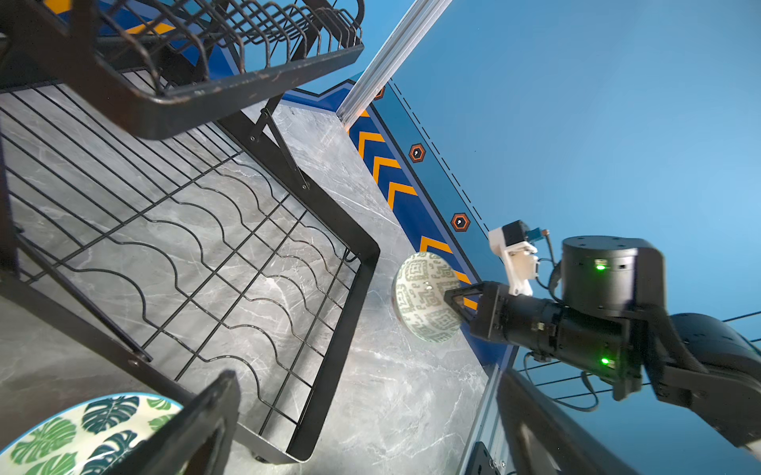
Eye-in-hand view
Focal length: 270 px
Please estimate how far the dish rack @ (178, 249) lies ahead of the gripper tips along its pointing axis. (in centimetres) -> 19.3 centimetres in the pointing direction.
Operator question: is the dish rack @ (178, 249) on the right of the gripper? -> no
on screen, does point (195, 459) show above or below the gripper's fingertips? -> Point (195, 459) appears below the gripper's fingertips in the picture.
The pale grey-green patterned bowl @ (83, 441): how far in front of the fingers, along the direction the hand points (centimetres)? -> Estimated 4.1 centimetres.
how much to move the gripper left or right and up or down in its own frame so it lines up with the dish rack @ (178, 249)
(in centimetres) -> The gripper should go 21.4 centimetres left and 6.0 centimetres down.
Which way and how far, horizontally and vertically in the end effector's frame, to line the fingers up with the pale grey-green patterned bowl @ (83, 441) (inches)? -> You'd move 7.9 inches left and 4.5 inches down.
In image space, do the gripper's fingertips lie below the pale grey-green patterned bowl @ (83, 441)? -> No.
